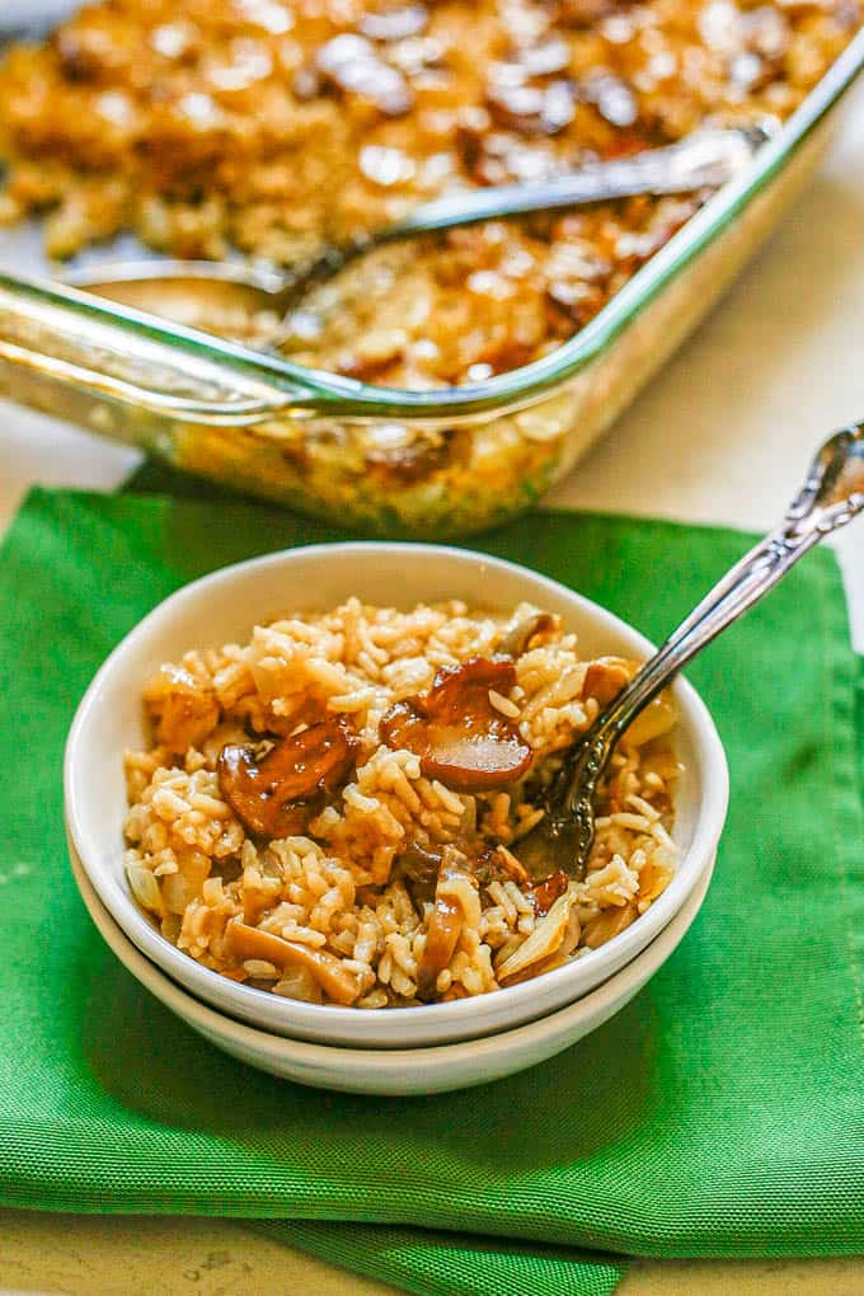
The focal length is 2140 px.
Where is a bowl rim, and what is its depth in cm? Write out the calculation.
Position in the image: (432, 1013)
Edges: (64, 789), (727, 804)
Size in the image = sqrt((727 - 64)^2 + (804 - 789)^2) = 663 px
True size: about 12.7 cm
Depth = focal length * true size / size in the image = 2140 * 12.7 / 663 = 41.0 cm
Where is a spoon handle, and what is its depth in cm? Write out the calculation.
Position in the image: (592, 182)
Edges: (371, 240), (762, 139)
Size in the image = sqrt((762 - 371)^2 + (240 - 139)^2) = 404 px
True size: about 10.8 cm
Depth = focal length * true size / size in the image = 2140 * 10.8 / 404 = 57.2 cm
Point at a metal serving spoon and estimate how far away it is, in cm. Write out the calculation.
Position in the image: (423, 219)
Edges: (71, 281), (766, 136)
Size in the image = sqrt((766 - 71)^2 + (281 - 136)^2) = 710 px
True size: about 19.1 cm
Depth = focal length * true size / size in the image = 2140 * 19.1 / 710 = 57.6 cm
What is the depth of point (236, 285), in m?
0.581
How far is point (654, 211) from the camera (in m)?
0.560
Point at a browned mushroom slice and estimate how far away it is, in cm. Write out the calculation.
Position in the image: (461, 728)
Edges: (397, 703), (530, 764)
Size in the image = sqrt((530 - 397)^2 + (764 - 703)^2) = 146 px
True size: about 2.9 cm
Depth = focal length * true size / size in the image = 2140 * 2.9 / 146 = 42.5 cm
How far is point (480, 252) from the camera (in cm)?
55.8
